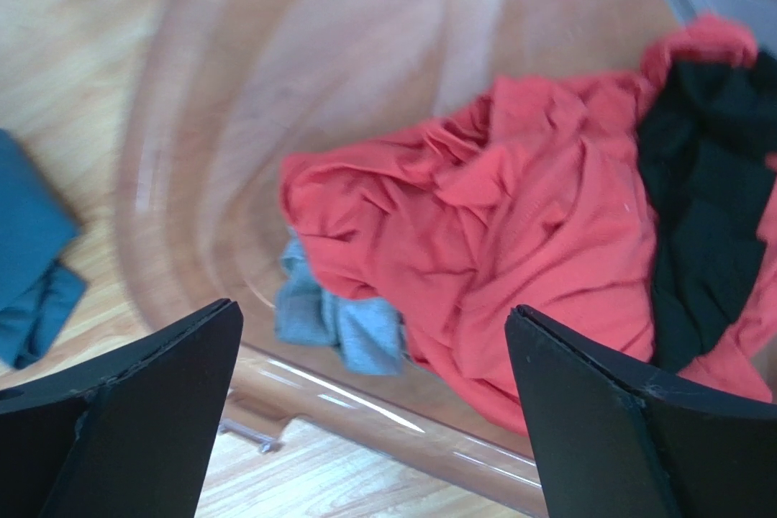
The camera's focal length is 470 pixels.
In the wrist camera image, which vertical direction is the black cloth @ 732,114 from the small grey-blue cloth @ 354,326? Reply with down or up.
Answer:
up
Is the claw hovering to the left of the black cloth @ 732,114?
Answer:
yes
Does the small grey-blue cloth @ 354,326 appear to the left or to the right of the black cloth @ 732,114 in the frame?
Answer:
left
